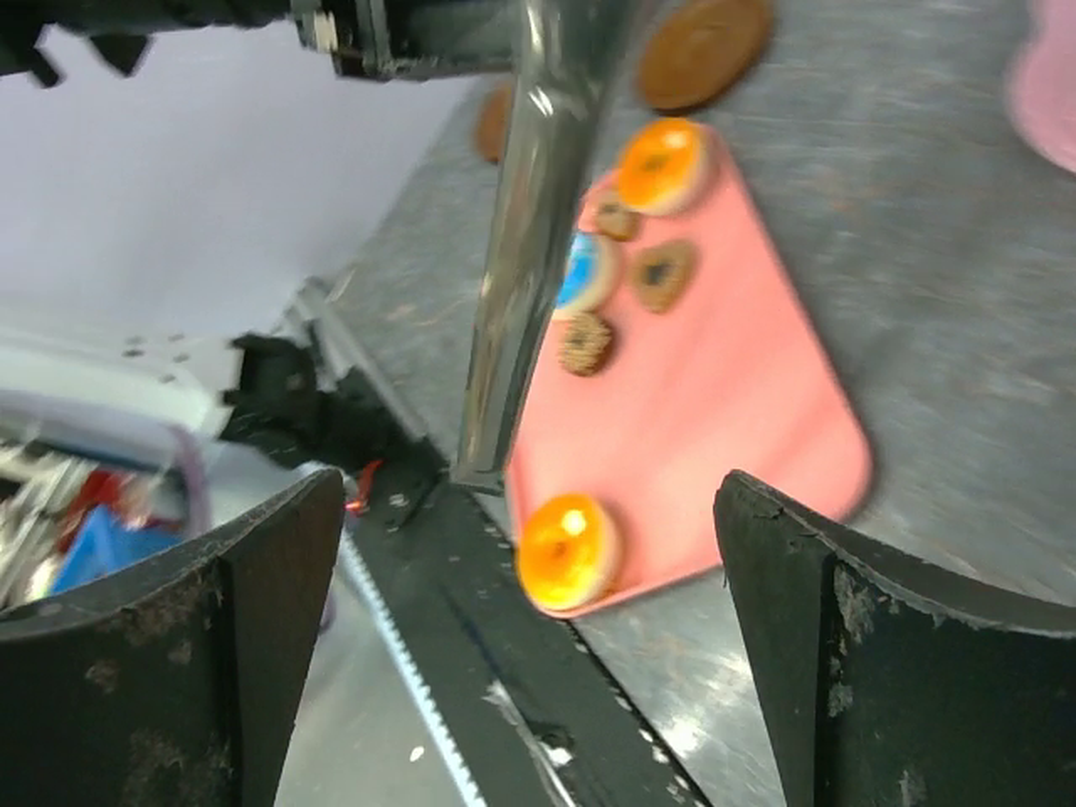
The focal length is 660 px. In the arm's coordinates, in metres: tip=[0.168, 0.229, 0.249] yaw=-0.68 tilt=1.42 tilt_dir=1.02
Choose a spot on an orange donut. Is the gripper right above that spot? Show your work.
Orange donut: at (663, 172)
Going straight down, the gripper lands at: (838, 620)
Error right in the image ≈ -0.038 m
Error up in the image ≈ 0.288 m
Image right, in the arm's axes = (cos(yaw), sin(yaw)) = (cos(-0.68), sin(-0.68)) = (0.778, -0.629)
Image up, in the arm's axes = (-sin(yaw), cos(yaw)) = (0.629, 0.778)
Move = error right × image right + error up × image up = -0.038 × (0.778, -0.629) + 0.288 × (0.629, 0.778) = (0.152, 0.248) m
Goal = tip + move = (0.168, 0.229) + (0.152, 0.248) = (0.320, 0.477) m
Length of the move = √(0.152² + 0.248²) = 0.291 m
Lined up (within 0.02 m)? 0.291 ≥ 0.02, so no
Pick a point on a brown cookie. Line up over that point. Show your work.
Brown cookie: at (659, 276)
Going straight down, the gripper lands at: (838, 620)
Error right in the image ≈ -0.061 m
Error up in the image ≈ 0.227 m
Image right, in the arm's axes = (cos(yaw), sin(yaw)) = (cos(-0.68), sin(-0.68)) = (0.778, -0.629)
Image up, in the arm's axes = (-sin(yaw), cos(yaw)) = (0.629, 0.778)
Move = error right × image right + error up × image up = -0.061 × (0.778, -0.629) + 0.227 × (0.629, 0.778) = (0.095, 0.215) m
Goal = tip + move = (0.168, 0.229) + (0.095, 0.215) = (0.263, 0.444) m
Length of the move = √(0.095² + 0.215²) = 0.235 m
Already lined up (within 0.02 m)? 0.235 ≥ 0.02, so no
